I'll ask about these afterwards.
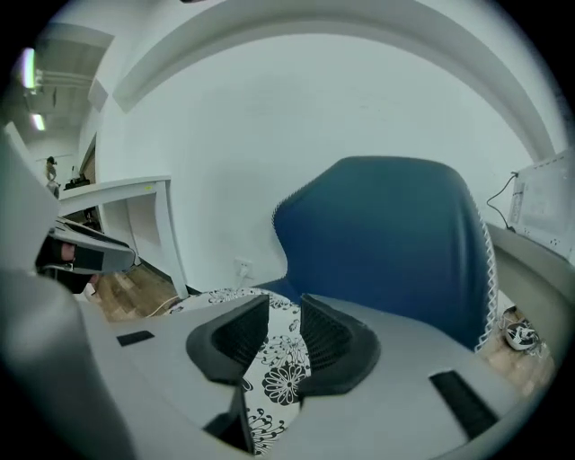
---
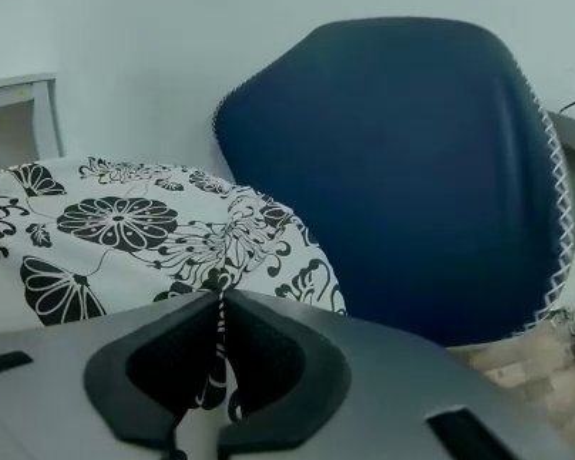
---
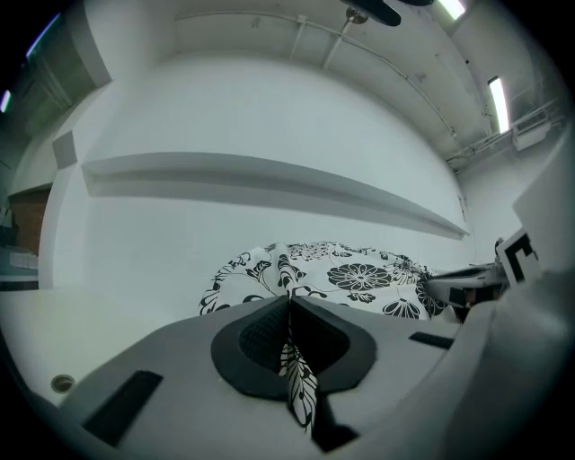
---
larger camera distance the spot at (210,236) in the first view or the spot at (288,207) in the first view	spot at (210,236) in the first view
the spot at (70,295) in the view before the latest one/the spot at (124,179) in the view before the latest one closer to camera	spot at (70,295) in the view before the latest one
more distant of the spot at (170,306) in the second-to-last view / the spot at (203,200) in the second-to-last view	spot at (203,200) in the second-to-last view
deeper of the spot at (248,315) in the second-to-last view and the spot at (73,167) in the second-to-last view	spot at (73,167) in the second-to-last view
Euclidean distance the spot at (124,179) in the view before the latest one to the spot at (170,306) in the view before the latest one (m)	0.156
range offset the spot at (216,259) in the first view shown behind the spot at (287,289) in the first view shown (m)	0.178
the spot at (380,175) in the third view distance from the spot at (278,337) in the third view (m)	0.567
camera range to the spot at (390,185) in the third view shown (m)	0.431
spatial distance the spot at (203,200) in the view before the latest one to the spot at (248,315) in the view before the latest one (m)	0.112
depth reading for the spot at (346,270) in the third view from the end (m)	0.327
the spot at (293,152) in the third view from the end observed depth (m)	0.392
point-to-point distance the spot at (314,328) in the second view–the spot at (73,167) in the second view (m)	0.259
